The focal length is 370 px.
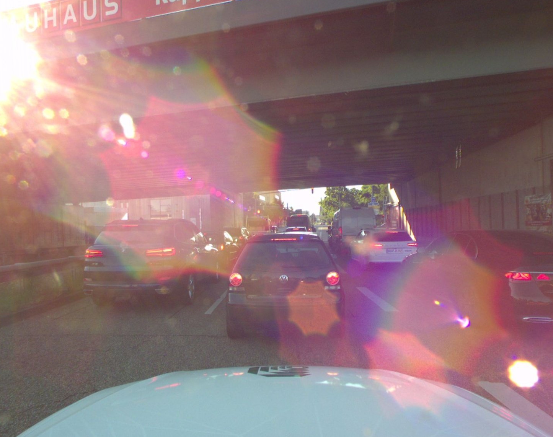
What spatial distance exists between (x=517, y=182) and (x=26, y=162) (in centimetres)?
2133

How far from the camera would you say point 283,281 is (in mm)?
4735

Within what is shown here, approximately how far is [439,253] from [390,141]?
35.2 ft

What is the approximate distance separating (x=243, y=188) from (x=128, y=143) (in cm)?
1924

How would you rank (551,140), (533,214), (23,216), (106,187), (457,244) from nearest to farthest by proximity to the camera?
(457,244)
(551,140)
(533,214)
(106,187)
(23,216)

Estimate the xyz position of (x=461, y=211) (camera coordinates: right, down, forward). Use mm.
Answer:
(9354, -327, 18846)

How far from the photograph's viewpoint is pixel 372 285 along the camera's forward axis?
956 cm

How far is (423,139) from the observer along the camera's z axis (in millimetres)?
16305

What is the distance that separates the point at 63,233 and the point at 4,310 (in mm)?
38339

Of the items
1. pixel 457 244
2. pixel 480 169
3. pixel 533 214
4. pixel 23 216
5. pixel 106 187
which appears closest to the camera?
pixel 457 244

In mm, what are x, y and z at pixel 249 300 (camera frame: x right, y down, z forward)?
(-351, 1053, 4776)

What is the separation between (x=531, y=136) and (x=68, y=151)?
17843mm

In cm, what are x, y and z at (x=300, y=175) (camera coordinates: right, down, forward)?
(175, -307, 2698)

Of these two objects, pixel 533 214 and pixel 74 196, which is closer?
pixel 533 214

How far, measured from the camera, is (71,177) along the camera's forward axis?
23315 mm

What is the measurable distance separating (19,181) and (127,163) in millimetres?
10603

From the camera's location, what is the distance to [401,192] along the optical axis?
104 feet

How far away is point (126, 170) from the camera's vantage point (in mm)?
21369

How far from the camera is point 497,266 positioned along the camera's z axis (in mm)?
5156

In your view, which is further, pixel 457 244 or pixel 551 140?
pixel 551 140

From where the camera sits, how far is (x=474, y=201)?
56.8 ft

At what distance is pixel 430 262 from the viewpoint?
7168 millimetres

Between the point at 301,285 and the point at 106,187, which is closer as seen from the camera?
the point at 301,285
